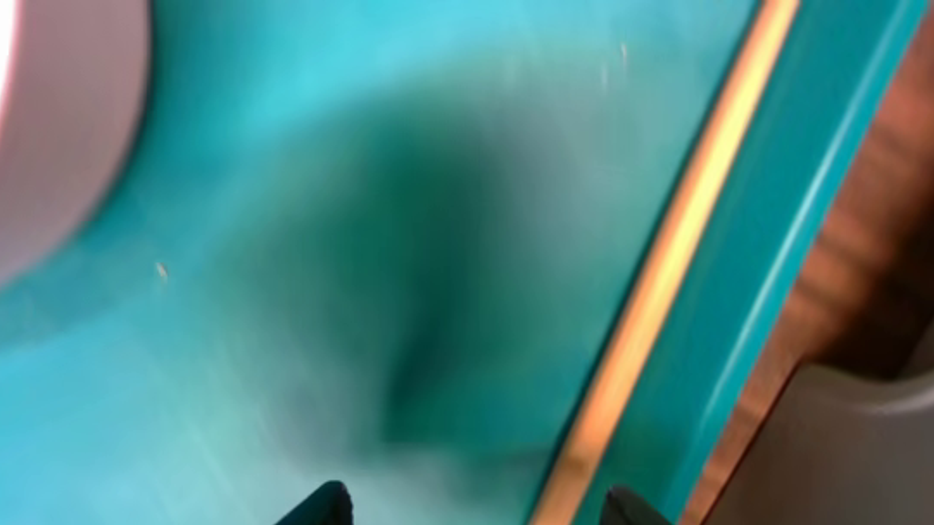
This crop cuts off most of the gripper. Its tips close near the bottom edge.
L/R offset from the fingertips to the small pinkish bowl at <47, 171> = 54 millimeters to the left.
